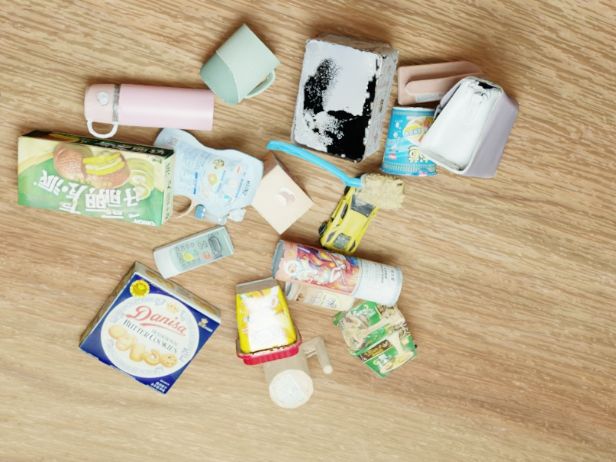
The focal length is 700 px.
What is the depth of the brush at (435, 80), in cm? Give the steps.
Opposite edges: (397, 84), (483, 76)
Real size across the line of sight ≈ 14.2 cm
Size in pixels = sqrt((483 - 397)^2 + (84 - 76)^2) = 86 px
Depth = focal length * real size / size in pixels = 700 * 14.2 / 86 = 115.6 cm
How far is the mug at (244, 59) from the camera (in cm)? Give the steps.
Opposite edges: (214, 94), (265, 45)
Real size across the line of sight ≈ 11.2 cm
Size in pixels = sqrt((265 - 214)^2 + (94 - 45)^2) = 71 px
Depth = focal length * real size / size in pixels = 700 * 11.2 / 71 = 110.4 cm
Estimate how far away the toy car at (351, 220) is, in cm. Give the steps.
Opposite edges: (357, 190), (321, 246)
Real size across the line of sight ≈ 11.6 cm
Size in pixels = sqrt((357 - 321)^2 + (246 - 190)^2) = 67 px
Depth = focal length * real size / size in pixels = 700 * 11.6 / 67 = 121.2 cm
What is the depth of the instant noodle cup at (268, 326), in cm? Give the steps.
Opposite edges: (267, 277), (267, 362)
Real size across the line of sight ≈ 14.8 cm
Size in pixels = 362 - 277 = 85 px
Depth = focal length * real size / size in pixels = 700 * 14.8 / 85 = 121.9 cm
